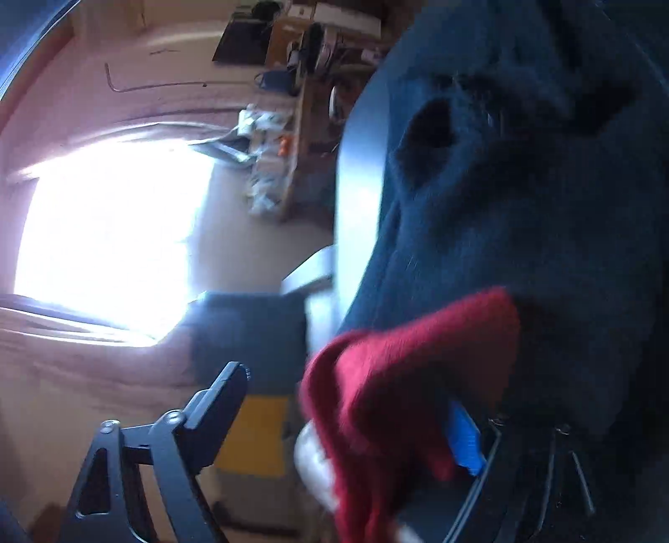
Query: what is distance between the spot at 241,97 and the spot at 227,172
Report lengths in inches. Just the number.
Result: 16.4
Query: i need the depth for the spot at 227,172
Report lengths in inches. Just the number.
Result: 43.6
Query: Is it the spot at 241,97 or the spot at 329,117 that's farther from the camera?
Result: spot at 241,97
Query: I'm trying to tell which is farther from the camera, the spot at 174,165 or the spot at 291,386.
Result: spot at 174,165
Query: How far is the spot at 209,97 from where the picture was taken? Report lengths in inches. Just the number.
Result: 35.7
